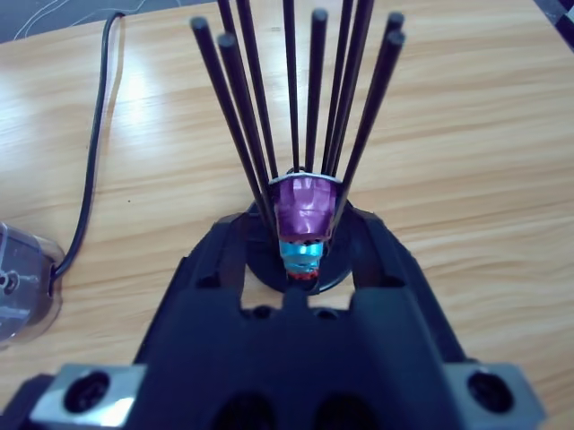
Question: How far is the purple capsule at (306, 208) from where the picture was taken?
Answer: 0.108 metres.

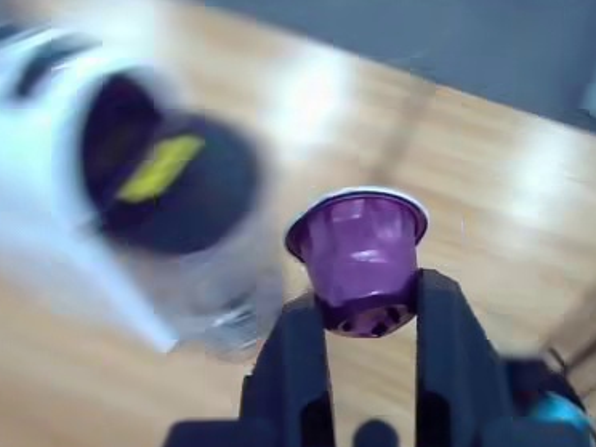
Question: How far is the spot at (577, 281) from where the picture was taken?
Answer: 0.418 metres.

